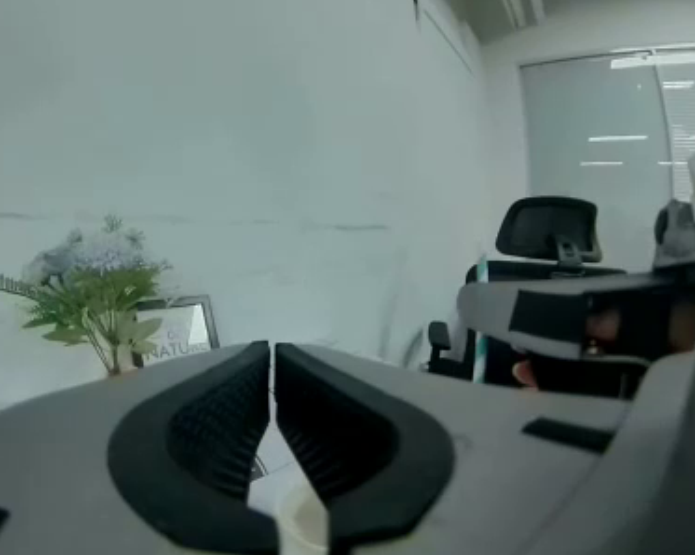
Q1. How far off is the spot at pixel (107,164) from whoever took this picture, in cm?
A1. 30.9 cm

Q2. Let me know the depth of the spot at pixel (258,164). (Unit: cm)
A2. 53.3 cm

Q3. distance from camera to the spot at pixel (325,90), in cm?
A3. 64.0 cm

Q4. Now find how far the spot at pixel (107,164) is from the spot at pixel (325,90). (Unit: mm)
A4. 573 mm

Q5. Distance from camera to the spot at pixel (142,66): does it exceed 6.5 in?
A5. yes

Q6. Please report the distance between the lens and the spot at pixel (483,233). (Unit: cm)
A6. 207.6 cm

